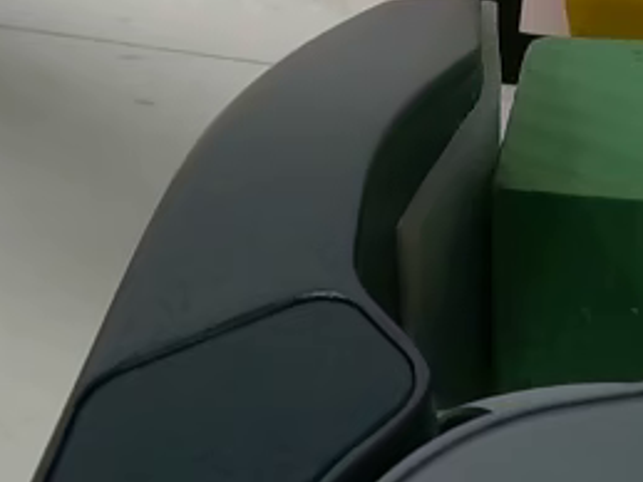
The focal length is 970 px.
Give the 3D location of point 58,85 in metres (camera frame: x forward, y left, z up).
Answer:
(0.330, 0.086, 0.052)

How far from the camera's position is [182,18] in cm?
30.3

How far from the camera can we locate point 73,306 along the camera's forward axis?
39.5 cm

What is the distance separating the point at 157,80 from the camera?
0.319 m

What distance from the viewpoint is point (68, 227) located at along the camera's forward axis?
37.0 centimetres

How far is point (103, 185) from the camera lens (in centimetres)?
35.3

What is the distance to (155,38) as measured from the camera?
12.20 inches

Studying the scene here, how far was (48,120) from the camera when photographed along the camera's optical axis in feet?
1.118

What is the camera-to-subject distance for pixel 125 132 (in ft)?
1.102

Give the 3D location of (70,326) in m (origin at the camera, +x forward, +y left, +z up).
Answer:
(0.403, 0.096, -0.032)

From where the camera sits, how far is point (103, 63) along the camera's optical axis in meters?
0.320
